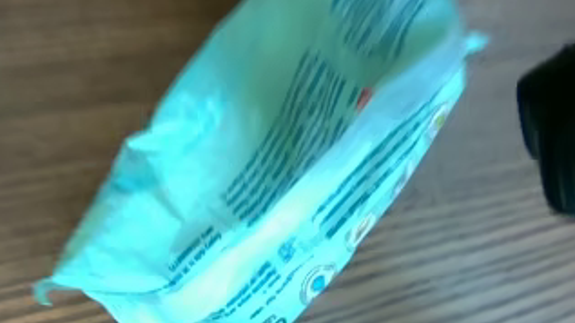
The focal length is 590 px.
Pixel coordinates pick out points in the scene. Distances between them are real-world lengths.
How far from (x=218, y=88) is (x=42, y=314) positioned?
0.258 ft

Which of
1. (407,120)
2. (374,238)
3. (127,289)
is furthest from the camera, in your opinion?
(374,238)

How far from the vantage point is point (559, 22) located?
8.61 inches

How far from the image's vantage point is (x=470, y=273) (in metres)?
0.226

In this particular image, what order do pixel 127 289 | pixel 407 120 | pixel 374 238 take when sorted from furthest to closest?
pixel 374 238
pixel 407 120
pixel 127 289

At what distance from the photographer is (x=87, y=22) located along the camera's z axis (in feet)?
0.473

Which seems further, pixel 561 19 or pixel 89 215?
pixel 561 19

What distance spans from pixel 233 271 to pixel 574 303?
18.4 centimetres

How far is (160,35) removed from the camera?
0.154 meters

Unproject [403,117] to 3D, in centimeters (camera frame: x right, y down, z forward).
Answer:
(2.9, -1.1, 15.3)

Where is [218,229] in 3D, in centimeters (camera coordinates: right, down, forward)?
(-1.6, 1.5, 13.2)

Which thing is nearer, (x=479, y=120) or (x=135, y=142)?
(x=135, y=142)

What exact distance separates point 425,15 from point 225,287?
0.262 feet

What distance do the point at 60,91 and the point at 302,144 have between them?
62mm

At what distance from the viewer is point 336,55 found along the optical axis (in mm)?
132

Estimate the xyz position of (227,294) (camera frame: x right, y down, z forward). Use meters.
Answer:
(-0.015, 0.033, 0.144)

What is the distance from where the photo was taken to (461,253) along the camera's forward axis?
0.222 meters

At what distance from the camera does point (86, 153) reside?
0.493 feet

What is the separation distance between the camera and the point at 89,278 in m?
0.120

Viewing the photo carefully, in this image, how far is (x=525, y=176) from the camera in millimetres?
228

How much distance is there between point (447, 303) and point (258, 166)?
12.3 centimetres

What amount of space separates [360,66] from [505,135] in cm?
10.4
